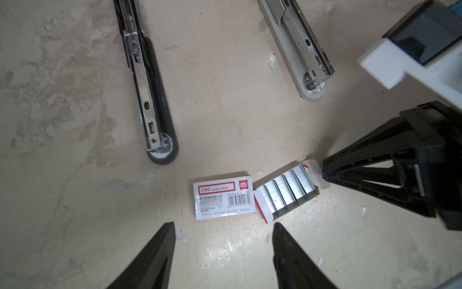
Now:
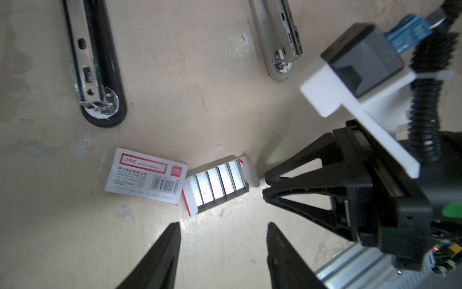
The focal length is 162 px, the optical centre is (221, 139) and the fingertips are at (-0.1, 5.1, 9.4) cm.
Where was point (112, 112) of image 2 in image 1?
[168, 152]
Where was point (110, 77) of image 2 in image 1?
[166, 125]
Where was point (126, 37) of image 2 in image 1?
[174, 91]
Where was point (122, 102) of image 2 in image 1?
[175, 143]
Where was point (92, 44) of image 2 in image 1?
[153, 104]
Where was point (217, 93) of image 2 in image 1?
[252, 122]
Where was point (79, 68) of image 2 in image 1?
[146, 124]
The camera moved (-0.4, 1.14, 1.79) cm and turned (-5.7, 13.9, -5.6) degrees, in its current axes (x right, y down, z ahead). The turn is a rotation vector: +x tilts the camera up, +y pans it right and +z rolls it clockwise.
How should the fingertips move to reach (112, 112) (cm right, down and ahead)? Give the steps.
Same point in image 1: (168, 152)
Lens distortion: small, but non-square pixels can throw off triangulation
Depth by eye ~ 15.3 cm
Right of the camera ~ -10.3 cm
Down from the camera ~ -2.3 cm
Offset = (right, down, depth) - fingertips = (-10.3, -2.3, 15.3) - (-0.1, 5.1, 9.4) = (-10.2, -7.4, 5.9) cm
Between the fingers? no
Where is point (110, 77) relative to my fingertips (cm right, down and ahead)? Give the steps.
Same point in image 1: (166, 125)
Lens distortion: small, but non-square pixels can throw off triangulation
Depth by eye ~ 15.4 cm
Right of the camera ~ -10.5 cm
Down from the camera ~ -5.5 cm
Offset = (right, down, depth) - fingertips = (-10.5, -5.5, 15.4) - (-0.1, 5.1, 9.4) = (-10.4, -10.6, 6.0) cm
Between the fingers? no
